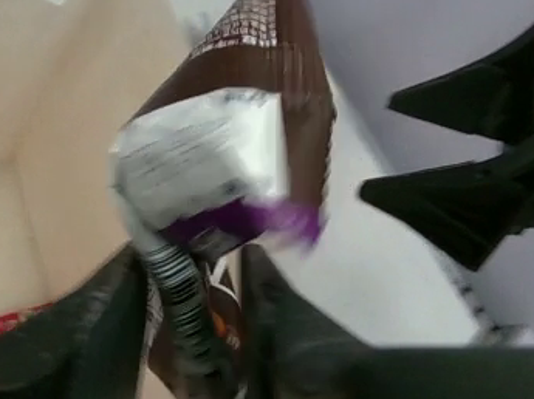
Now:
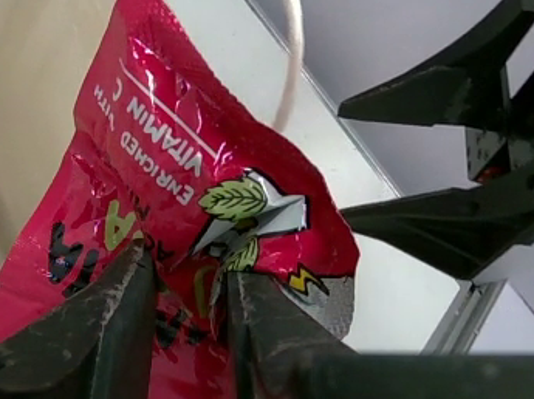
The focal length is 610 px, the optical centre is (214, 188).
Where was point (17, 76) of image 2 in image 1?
[67, 111]
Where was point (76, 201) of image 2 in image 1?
moved
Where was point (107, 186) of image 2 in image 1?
moved
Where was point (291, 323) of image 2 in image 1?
on the gripper
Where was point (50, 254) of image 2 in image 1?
moved
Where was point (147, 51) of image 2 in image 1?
moved
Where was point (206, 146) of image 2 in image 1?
moved
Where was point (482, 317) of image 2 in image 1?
hidden
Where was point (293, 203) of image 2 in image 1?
moved
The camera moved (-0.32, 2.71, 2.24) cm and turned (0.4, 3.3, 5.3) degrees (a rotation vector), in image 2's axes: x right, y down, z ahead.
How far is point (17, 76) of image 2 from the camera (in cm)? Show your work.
Same point in image 1: (67, 111)
Lens distortion: small
Corrected for the turn = (67, 111) rotated by (-0.4, -3.3, -5.3) degrees = (23, 130)
Disparity in y = 130 − 76 = 54 px
Pixels from centre = 130 − 188 = -58 px
Depth = (focal length × move down − pixels from centre × move ahead) / disparity = (610 × 2.71 − (-58) × 2.24) / 54 = (1653.1 − (-129.92)) / 54 = 1783.02 / 54 = 33.0 cm
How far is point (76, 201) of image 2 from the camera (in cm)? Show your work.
Same point in image 1: it moved, so can't triangulate
Depth ≈ 15.9 cm
